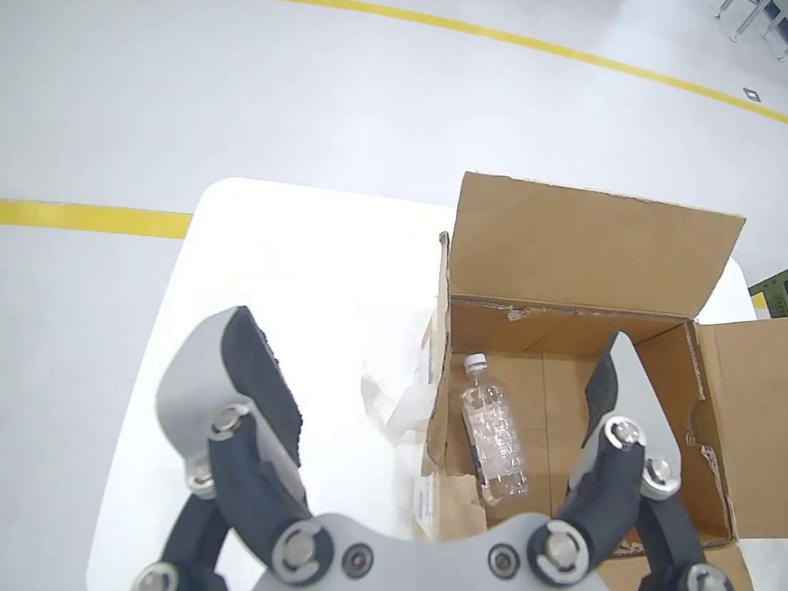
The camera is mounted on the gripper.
What would the bottle measure tip to tip?
17.5 centimetres

What's the range from the camera to the box?
35.3 centimetres

Give your best guess for how wide the bottle is.
6.2 centimetres

